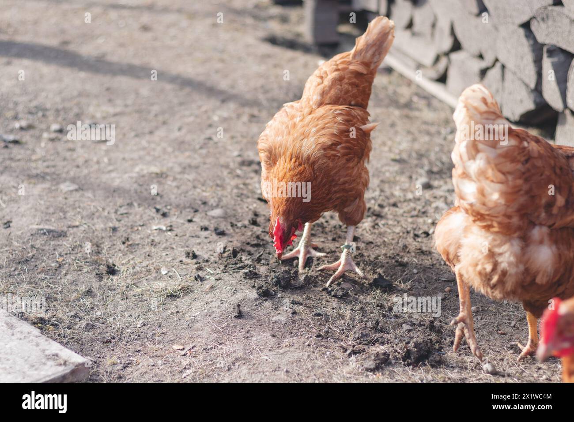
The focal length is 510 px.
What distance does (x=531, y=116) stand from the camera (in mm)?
5211

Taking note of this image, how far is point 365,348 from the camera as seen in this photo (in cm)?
296

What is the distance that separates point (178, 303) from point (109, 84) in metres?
4.37

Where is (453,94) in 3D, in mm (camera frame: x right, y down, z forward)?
(2140, -1497, 6512)

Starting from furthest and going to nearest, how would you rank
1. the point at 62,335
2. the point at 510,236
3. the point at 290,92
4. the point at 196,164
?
the point at 290,92 → the point at 196,164 → the point at 62,335 → the point at 510,236

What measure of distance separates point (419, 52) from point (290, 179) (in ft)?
15.6

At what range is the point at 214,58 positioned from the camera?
7.53 m

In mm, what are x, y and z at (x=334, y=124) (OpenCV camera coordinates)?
(330, -597, 3482)

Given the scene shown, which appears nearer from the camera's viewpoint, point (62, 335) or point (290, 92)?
point (62, 335)

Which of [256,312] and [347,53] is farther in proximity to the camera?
[347,53]

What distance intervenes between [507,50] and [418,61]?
2.09 m

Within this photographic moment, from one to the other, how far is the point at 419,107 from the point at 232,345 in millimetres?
4720

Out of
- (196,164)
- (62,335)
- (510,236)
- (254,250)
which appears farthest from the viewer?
(196,164)

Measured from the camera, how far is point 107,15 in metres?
8.92

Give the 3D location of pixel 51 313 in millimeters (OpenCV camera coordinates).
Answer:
(-1460, 636, 3135)

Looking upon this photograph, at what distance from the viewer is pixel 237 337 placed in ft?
9.78

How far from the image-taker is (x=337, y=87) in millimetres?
3756

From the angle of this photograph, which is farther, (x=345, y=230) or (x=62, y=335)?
(x=345, y=230)

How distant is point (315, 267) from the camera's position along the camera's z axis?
3.80 m

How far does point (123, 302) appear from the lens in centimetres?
329

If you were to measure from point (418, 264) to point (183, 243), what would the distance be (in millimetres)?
1791

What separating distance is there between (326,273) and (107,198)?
6.76ft

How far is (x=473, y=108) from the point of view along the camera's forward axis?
235 centimetres
